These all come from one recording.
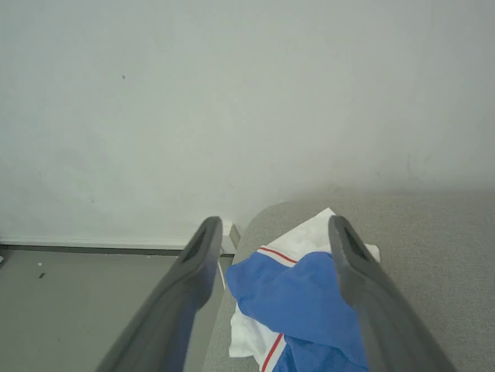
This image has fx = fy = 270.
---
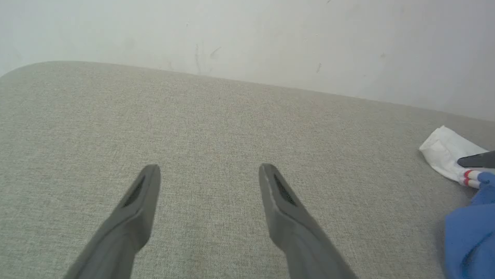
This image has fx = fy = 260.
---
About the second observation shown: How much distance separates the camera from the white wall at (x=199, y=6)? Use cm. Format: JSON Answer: {"estimate_cm": 47.4}
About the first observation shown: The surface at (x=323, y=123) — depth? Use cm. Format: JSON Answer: {"estimate_cm": 49.5}
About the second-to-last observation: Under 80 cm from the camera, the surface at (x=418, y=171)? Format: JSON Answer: {"estimate": true}
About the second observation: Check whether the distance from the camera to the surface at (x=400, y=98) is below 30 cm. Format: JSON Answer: {"estimate": false}
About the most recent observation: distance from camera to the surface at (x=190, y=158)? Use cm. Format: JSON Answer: {"estimate_cm": 22.6}
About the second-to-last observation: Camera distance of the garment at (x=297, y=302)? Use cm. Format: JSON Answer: {"estimate_cm": 28.9}
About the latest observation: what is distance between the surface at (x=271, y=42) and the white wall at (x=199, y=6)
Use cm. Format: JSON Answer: {"estimate_cm": 15.8}
